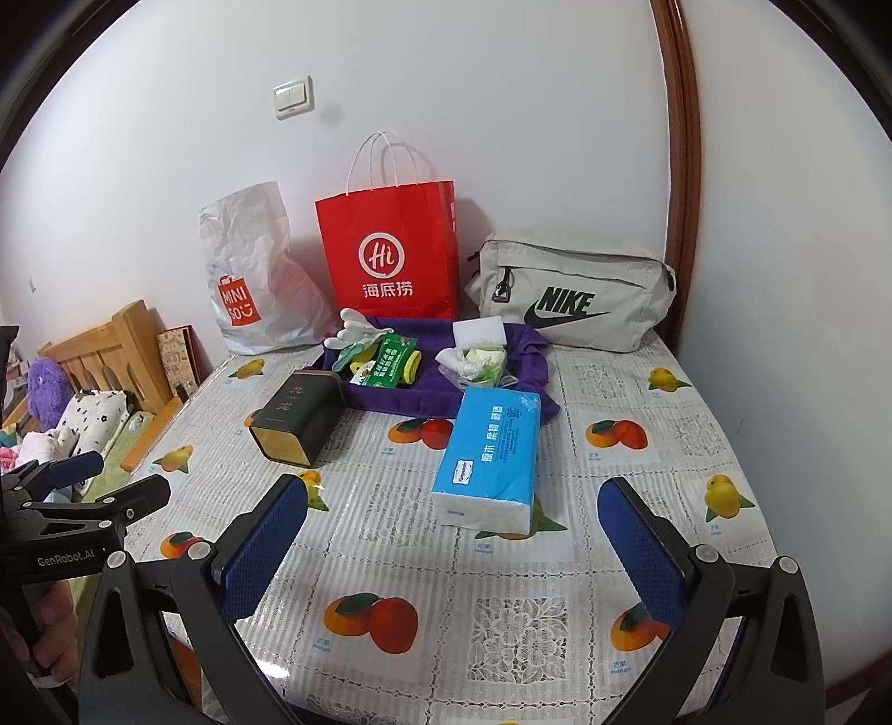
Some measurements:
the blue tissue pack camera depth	0.312 metres.
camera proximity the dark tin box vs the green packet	The dark tin box.
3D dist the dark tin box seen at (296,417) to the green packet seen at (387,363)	0.176 metres.
